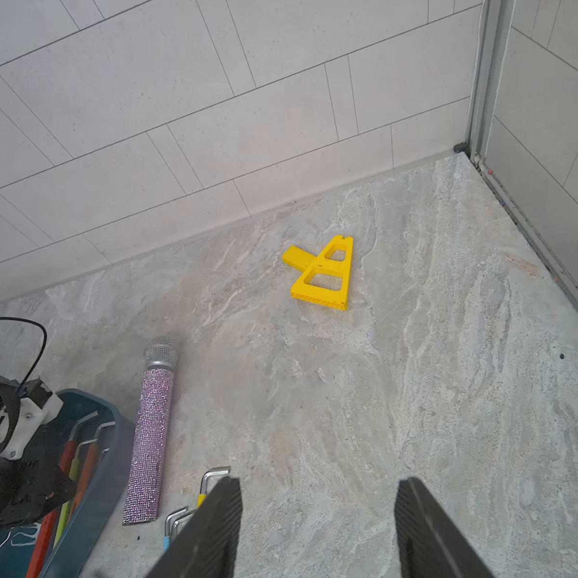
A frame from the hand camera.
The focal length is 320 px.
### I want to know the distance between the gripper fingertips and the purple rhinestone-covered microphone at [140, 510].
Close to 413 millimetres.

